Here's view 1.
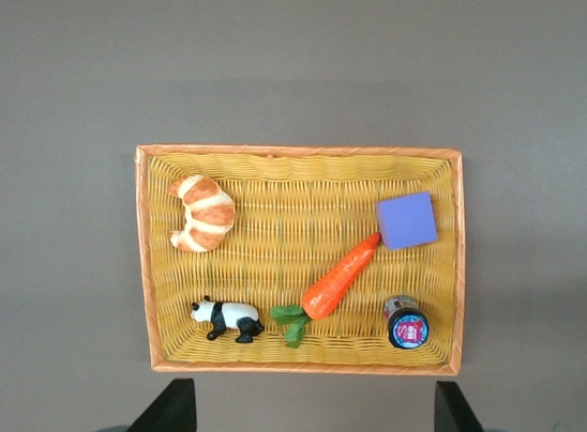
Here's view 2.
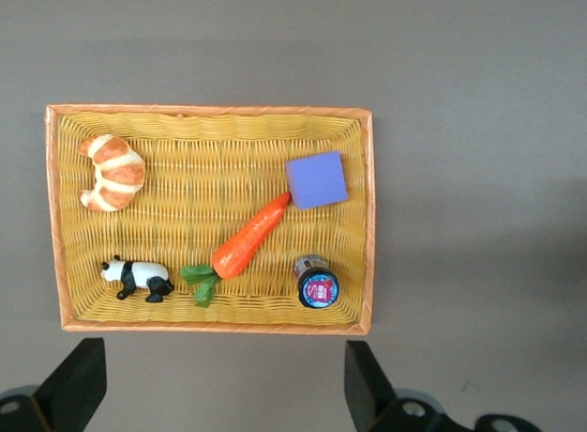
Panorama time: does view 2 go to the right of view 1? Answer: yes
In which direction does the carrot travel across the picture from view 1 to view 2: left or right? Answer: left
